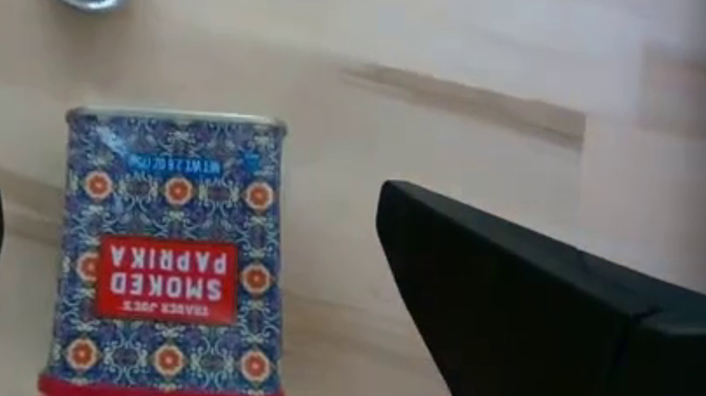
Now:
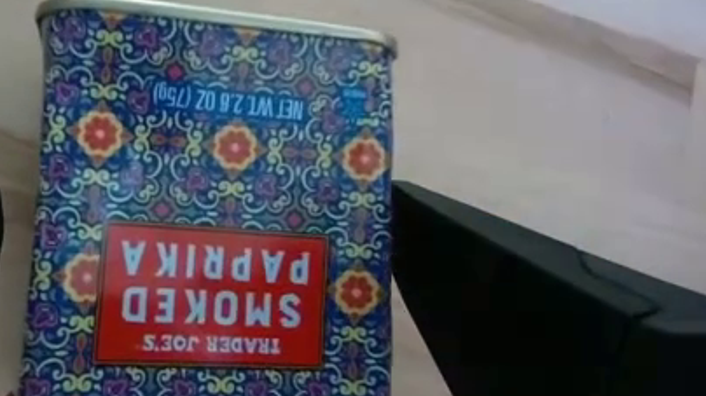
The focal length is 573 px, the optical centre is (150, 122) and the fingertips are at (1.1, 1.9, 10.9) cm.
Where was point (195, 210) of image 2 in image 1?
[155, 228]
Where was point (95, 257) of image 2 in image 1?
[95, 255]
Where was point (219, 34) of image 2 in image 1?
[166, 125]
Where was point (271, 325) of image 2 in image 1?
[202, 298]
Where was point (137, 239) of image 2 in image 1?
[119, 245]
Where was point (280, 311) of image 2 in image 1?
[208, 289]
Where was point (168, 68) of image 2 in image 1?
[136, 146]
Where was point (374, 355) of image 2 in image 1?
[269, 318]
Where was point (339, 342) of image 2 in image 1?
[246, 310]
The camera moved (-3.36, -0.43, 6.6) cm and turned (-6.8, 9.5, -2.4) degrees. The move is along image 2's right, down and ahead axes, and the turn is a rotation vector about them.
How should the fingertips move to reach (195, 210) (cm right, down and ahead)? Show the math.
In image 1: (155, 228)
Lens distortion: small
Corrected for the turn = (155, 228) rotated by (6.8, -9.5, 2.4) degrees = (57, 158)
Parallax in x = 57 − 195 = -138 px
Pixels from centre = 57 − 150 = -93 px
Depth = (focal length × move right − pixels from centre × move ahead) ÷ parallax = (573 × (-3.36) − (-93) × 6.6) ÷ (-138) = (-1925.28 − (-613.8)) ÷ (-138) = -1311.48 ÷ (-138) = 9.5 cm
Right of the camera = (x − centre x) × depth ÷ focal length = (195 − 150) × 9.5 ÷ 573 = 0.7 cm
Down from the camera = (y − centre y) × depth ÷ focal length = (210 − 122) × 9.5 ÷ 573 = 1.5 cm
Offset = (right, down, depth) − fingertips = (0.7, 1.5, 9.5) − (1.1, 1.9, 10.9) = (-0.4, -0.4, -1.4) cm
Between the fingers? yes
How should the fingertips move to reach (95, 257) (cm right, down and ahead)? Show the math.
In image 1: (95, 255)
Lens distortion: small
Corrected for the turn = (95, 255) rotated by (6.8, -9.5, 2.4) degrees = (-6, 183)
Parallax in x = -6 − 95 = -101 px
Pixels from centre = -6 − 150 = -156 px
Depth = (focal length × move right − pixels from centre × move ahead) ÷ parallax = (573 × (-3.36) − (-156) × 6.6) ÷ (-101) = (-1925.28 − (-1029.6)) ÷ (-101) = -895.68 ÷ (-101) = 8.9 cm
Right of the camera = (x − centre x) × depth ÷ focal length = (95 − 150) × 8.9 ÷ 573 = -0.9 cm
Down from the camera = (y − centre y) × depth ÷ focal length = (257 − 122) × 8.9 ÷ 573 = 2.1 cm
Offset = (right, down, depth) − fingertips = (-0.9, 2.1, 8.9) − (1.1, 1.9, 10.9) = (-2.0, 0.2, -2.0) cm
Between the fingers? yes
